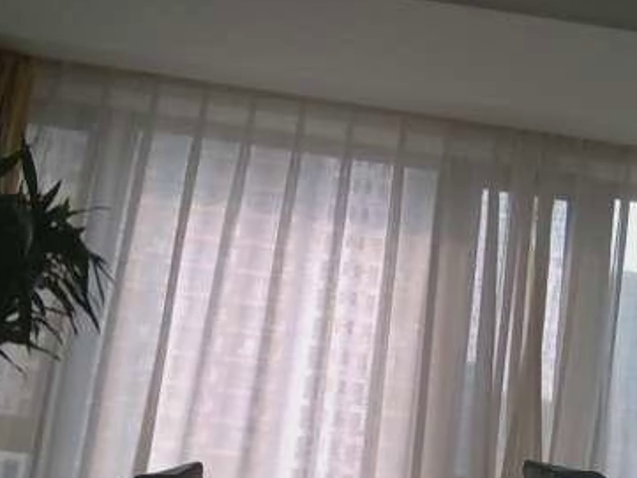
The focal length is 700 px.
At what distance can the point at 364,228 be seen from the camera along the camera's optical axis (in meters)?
2.606

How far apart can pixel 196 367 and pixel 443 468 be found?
942 mm

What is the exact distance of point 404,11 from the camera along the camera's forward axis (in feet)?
6.350

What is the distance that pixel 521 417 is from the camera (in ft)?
7.939

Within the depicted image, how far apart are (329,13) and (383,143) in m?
0.779

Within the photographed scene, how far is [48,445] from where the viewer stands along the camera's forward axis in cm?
236.0

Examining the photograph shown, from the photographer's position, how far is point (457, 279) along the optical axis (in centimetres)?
256.4

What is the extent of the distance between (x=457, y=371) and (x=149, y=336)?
3.656ft

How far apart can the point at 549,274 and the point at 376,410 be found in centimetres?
83.3

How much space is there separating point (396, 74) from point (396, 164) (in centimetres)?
45.9

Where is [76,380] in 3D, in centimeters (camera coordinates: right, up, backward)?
(-85.3, -50.0, -242.4)

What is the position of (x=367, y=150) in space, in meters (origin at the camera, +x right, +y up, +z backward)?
(0.188, 0.329, -2.691)

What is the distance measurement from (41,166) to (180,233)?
0.568 m

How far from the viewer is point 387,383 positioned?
8.022 ft

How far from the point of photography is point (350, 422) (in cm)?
240.3

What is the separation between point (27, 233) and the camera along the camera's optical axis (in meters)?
1.600

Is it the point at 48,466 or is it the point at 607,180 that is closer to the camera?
the point at 48,466

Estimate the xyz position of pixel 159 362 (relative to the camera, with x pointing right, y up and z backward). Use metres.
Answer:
(-0.561, -0.439, -2.437)

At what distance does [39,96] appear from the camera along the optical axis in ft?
8.856
